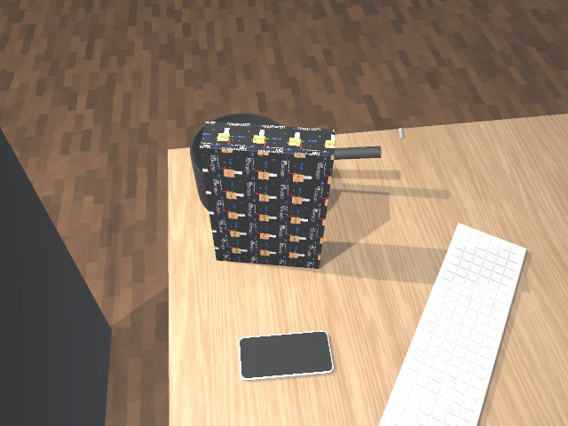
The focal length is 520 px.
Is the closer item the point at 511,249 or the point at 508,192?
the point at 511,249

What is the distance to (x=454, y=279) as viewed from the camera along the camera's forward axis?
0.94 meters

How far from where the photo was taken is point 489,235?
1010 millimetres

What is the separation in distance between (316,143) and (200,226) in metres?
0.37

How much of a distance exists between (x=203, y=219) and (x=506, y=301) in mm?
580

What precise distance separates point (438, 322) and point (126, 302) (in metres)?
1.30

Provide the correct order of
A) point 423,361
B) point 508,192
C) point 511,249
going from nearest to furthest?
point 423,361
point 511,249
point 508,192

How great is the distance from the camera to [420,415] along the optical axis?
79.4cm

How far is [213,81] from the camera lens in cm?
266.9

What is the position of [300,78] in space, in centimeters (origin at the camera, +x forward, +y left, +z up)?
(269.2, -8.4, 69.8)

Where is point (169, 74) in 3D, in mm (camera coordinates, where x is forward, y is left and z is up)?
(2700, 600, 730)

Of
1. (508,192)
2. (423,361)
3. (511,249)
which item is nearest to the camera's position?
(423,361)

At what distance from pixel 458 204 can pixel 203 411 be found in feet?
2.11

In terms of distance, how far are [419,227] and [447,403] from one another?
35.0 cm

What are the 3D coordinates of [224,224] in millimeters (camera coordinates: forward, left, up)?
(885, 103, -20)

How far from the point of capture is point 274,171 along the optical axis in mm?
770

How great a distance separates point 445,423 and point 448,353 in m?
0.11

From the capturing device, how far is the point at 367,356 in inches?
34.16

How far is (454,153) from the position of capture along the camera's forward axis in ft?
3.82

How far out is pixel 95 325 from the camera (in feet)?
5.28

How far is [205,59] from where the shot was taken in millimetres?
2785

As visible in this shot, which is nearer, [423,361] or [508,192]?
[423,361]
